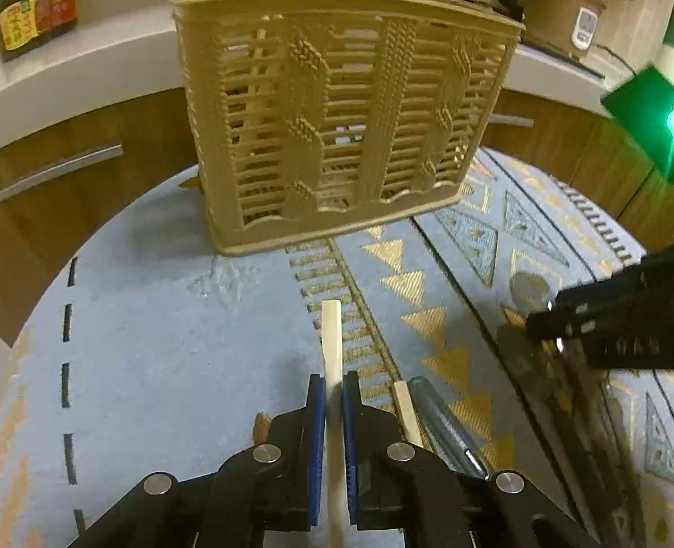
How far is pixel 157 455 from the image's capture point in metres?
0.13

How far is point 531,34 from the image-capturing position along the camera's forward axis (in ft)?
2.23

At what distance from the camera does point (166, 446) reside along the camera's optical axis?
13.0 centimetres

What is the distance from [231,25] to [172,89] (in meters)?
0.16

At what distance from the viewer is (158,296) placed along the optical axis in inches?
7.08

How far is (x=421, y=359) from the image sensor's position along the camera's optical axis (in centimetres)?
17.0

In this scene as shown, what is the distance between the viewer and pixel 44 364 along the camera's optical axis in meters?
0.14

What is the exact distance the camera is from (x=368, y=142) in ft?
0.57

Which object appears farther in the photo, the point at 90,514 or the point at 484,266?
the point at 484,266

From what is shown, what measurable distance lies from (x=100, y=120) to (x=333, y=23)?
21.3 centimetres

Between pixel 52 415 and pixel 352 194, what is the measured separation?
21.0 cm

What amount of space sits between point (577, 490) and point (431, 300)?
0.458ft

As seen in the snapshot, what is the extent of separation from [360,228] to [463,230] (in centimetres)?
7.4

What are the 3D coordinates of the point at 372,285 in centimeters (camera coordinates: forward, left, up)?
(19.6, -2.0, -0.7)

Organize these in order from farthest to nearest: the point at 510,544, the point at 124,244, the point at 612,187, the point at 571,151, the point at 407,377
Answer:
the point at 612,187 → the point at 571,151 → the point at 124,244 → the point at 407,377 → the point at 510,544

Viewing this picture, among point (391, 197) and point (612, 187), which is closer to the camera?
point (391, 197)

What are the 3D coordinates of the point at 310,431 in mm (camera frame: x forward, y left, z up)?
(83, 7, -40)

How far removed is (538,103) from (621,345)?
403mm

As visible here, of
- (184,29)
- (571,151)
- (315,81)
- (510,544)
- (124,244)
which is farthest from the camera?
(571,151)

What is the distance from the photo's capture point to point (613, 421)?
0.492 feet

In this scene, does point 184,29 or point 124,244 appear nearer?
point 184,29

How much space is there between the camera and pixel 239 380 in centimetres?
15.5

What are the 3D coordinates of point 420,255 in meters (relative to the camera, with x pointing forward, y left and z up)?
(0.215, -0.052, 0.012)
